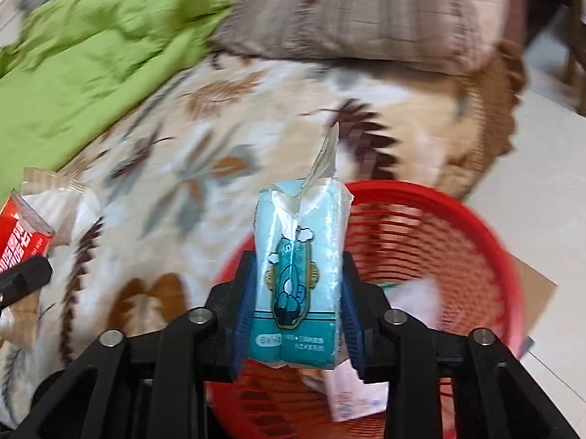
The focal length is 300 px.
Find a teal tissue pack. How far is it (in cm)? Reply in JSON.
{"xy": [302, 218], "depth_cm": 11.5}
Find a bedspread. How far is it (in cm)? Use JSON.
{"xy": [177, 176], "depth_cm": 35.4}
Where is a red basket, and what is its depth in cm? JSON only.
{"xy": [407, 231], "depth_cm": 22.7}
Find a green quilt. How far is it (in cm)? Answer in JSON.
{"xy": [88, 55], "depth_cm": 62.4}
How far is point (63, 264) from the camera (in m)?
0.322
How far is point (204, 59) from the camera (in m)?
0.652
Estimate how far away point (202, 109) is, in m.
0.463
